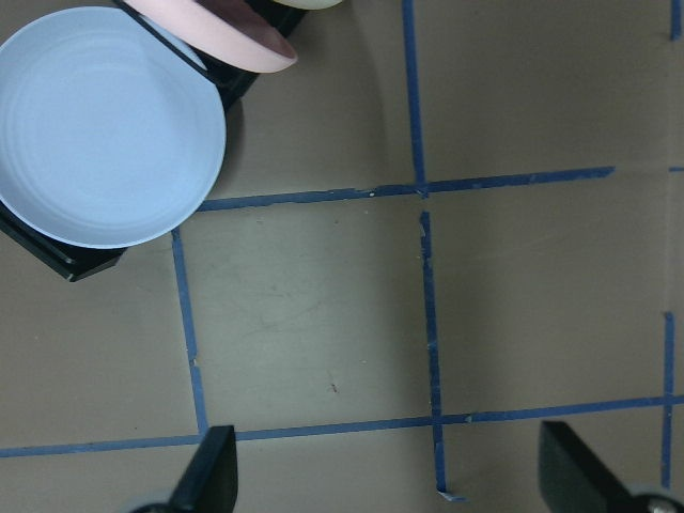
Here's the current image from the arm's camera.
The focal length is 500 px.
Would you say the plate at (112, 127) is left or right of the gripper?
Should be left.
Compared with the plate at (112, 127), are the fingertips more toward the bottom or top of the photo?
The fingertips are nearer the bottom of the photo than the plate at (112, 127).
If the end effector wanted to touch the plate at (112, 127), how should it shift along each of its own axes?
You'd move 22.4 cm to the left, 14.2 cm up and 30.2 cm forward.
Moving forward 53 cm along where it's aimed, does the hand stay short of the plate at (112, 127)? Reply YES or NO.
NO
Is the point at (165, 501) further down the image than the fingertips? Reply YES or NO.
YES.
